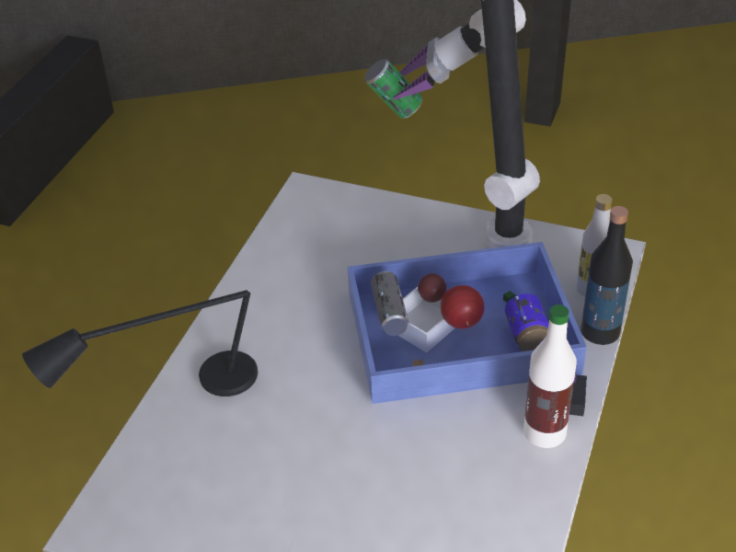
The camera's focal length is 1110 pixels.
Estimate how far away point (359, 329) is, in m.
2.129
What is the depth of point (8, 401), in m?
3.327
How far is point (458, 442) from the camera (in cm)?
197.6
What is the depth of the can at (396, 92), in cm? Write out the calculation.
Real span ≈ 13.4 cm
Edge pixels: (371, 66), (415, 111)
Apparent span = √((415 - 371)² + (111 - 66)²) = 63 px
Depth = focal length · real span / apparent span = 1110 · 13.4 / 63 = 236.1 cm
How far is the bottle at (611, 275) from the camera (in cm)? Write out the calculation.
Real span ≈ 7.4 cm
Edge pixels: (588, 272), (629, 278)
Apparent span = √((629 - 588)² + (278 - 272)²) = 41 px
Depth = focal length · real span / apparent span = 1110 · 7.4 / 41 = 200.3 cm
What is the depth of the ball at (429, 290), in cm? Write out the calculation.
Real span ≈ 5.5 cm
Edge pixels: (424, 299), (439, 275)
Apparent span = √((439 - 424)² + (299 - 275)²) = 28 px
Depth = focal length · real span / apparent span = 1110 · 5.5 / 28 = 218.0 cm
